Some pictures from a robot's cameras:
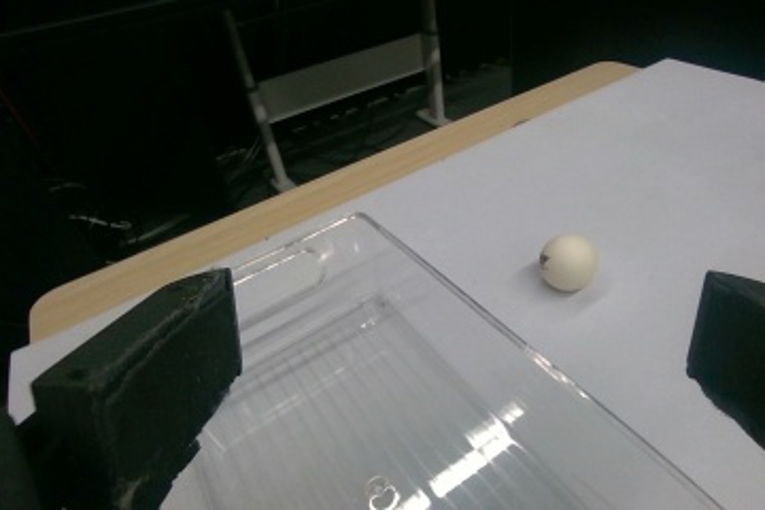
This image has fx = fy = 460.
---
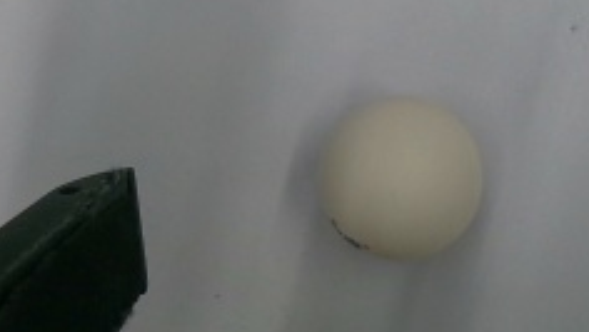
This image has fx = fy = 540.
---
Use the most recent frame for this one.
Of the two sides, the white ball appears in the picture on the right.
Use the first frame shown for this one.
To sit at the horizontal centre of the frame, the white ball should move left.
